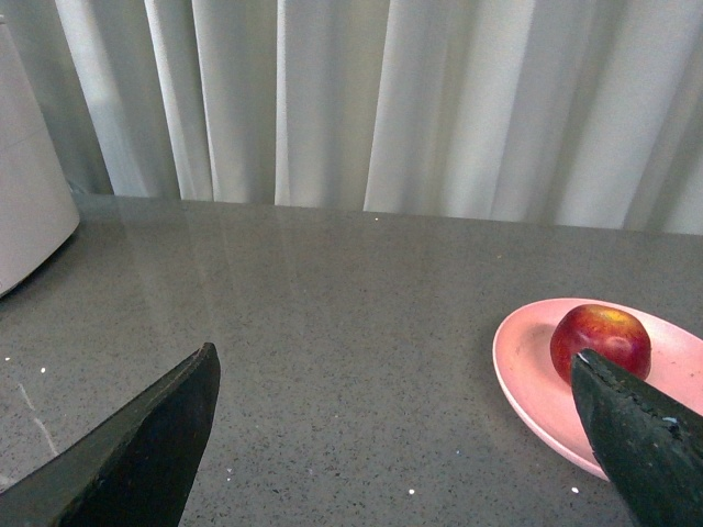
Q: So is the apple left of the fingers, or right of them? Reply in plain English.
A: The answer is right.
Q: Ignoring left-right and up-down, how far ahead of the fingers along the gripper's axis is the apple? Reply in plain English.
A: The apple is 21.9 centimetres ahead.
